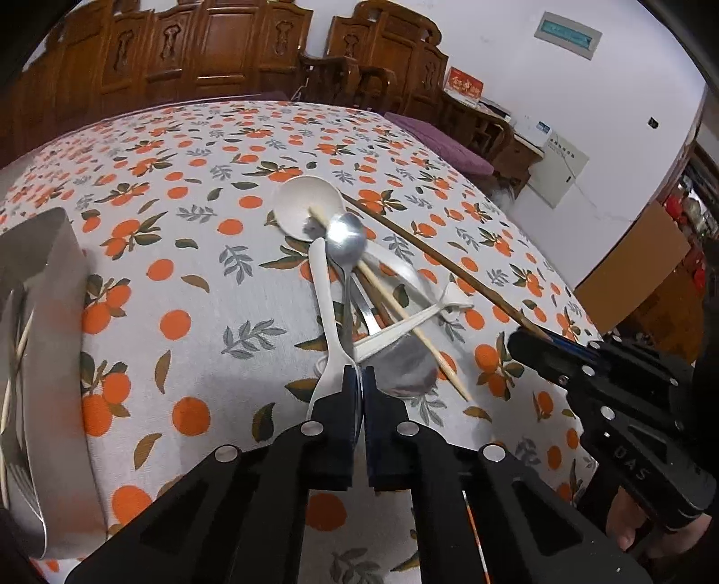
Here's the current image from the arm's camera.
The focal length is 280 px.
Operator: Is point (179, 447) less than 8 inches away from where the picture was taken?
Robot: yes
Operator: Depth reading at point (259, 91), in inches? Roughly is fine. Write numbers in words.
Robot: thirty-three inches
Operator: What depth does the camera see point (525, 135) at, in inches? Roughly is fine. Write numbers in words.
Robot: forty-nine inches
Operator: How far apart are point (476, 173) and point (399, 174) in real space, point to point, in inches? Roughly is fine. Write numbers in words.
Robot: thirty-two inches
Operator: What depth does the camera see point (535, 396) at, in inches? Roughly is fine. Write numbers in words.
Robot: seven inches
Operator: What distance separates point (476, 173) from the camera, in inches? Roughly is fine. Write numbers in words.
Robot: thirty-eight inches
Operator: Work out how far point (399, 174) is from the camera's viewpoint. (Unit: inches) Roughly is fine. Write numbers in words.
Robot: fourteen inches
Operator: How far from the camera would you say point (499, 219) is, in inches? Roughly is fine. Write numbers in words.
Robot: fifteen inches
